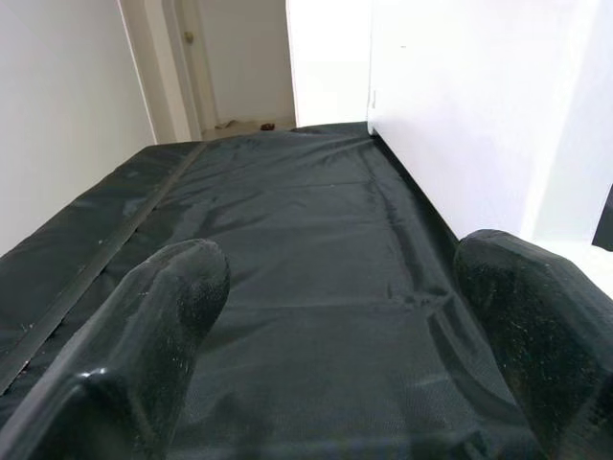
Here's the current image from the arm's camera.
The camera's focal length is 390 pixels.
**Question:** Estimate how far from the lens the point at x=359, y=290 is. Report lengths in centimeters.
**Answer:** About 29.0 cm from the camera.

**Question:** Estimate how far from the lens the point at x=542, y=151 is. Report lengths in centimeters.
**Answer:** About 20.2 cm from the camera.

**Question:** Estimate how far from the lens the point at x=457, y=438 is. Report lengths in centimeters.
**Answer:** About 18.2 cm from the camera.

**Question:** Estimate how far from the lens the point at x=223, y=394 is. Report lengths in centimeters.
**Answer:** About 21.5 cm from the camera.

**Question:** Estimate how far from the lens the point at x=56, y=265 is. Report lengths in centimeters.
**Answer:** About 35.3 cm from the camera.

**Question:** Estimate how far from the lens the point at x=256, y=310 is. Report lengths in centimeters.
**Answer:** About 27.8 cm from the camera.

